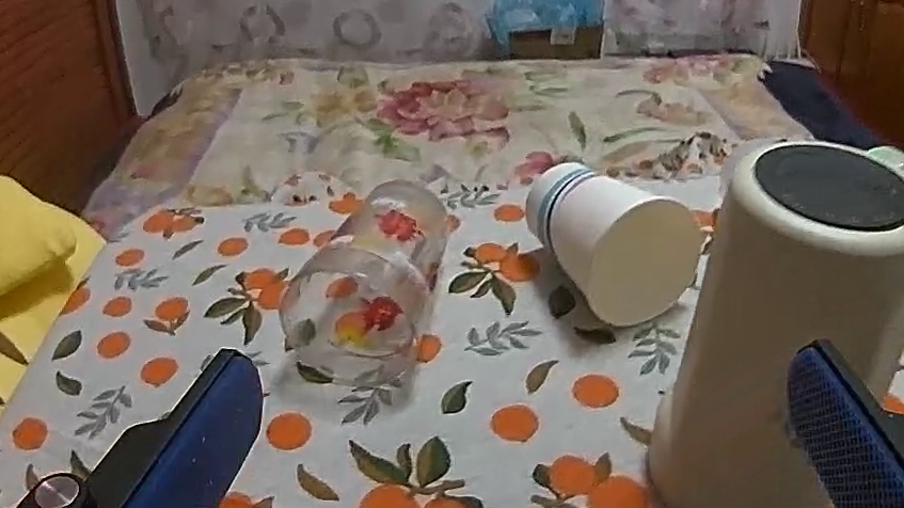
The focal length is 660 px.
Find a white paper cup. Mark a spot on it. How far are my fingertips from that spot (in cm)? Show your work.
Where the fingertips would meet: at (525, 337), depth ≈ 13.1 cm
White paper cup: at (619, 242), depth ≈ 30.6 cm
Ahead = object depth − fingertip depth = 30.6 − 13.1 = 17.5 cm
Right of the fingertips ≈ 4.4 cm
Down from the fingertips ≈ 0.1 cm
Straight-line distance = √(ahead² + right² + down²) = √(17.5² + 4.4² + 0.1²) = 18.0 cm
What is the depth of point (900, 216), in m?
0.168
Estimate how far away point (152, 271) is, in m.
0.359
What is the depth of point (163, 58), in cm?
207.1
